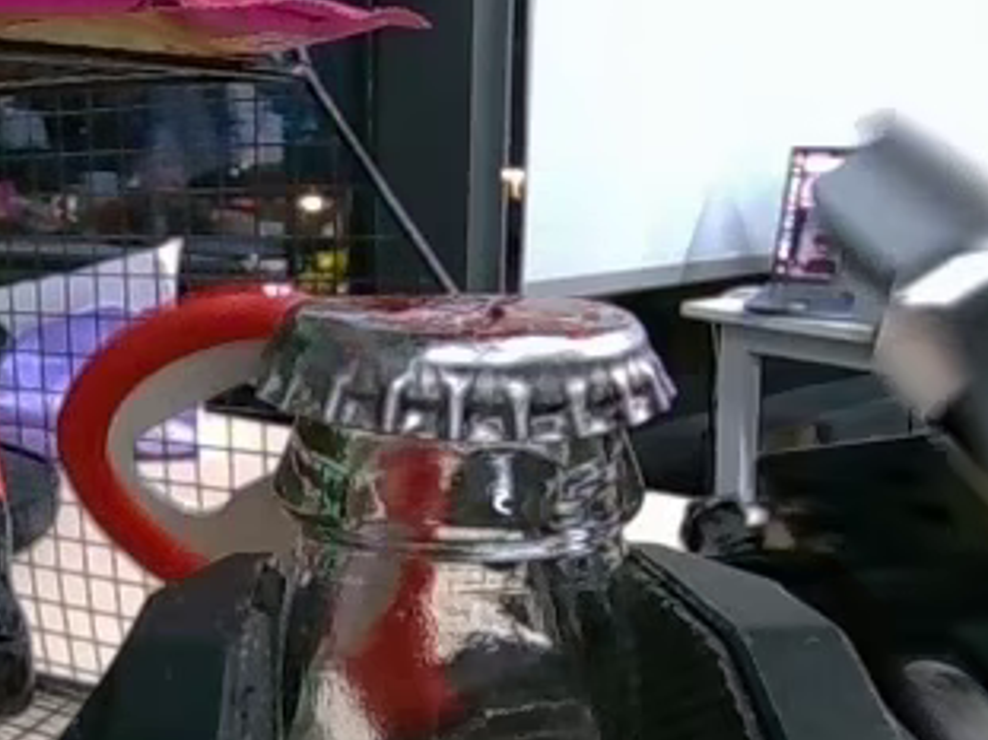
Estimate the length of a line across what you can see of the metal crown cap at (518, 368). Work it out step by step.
Physical span: about 3.0 cm
Endpoints: (265, 368), (662, 368)
Span in pixels = 662 - 265 = 397 px
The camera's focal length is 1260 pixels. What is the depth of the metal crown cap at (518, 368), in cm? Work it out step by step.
Distance = focal length * physical span / span in pixels = 1260 * 3.0 / 397 = 9.5 cm
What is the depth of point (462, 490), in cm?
9.1
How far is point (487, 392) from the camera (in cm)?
8.6
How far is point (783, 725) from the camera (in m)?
0.07
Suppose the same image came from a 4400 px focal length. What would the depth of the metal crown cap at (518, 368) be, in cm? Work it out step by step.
Distance = focal length * physical span / span in pixels = 4400 * 3.0 / 397 = 33.2 cm
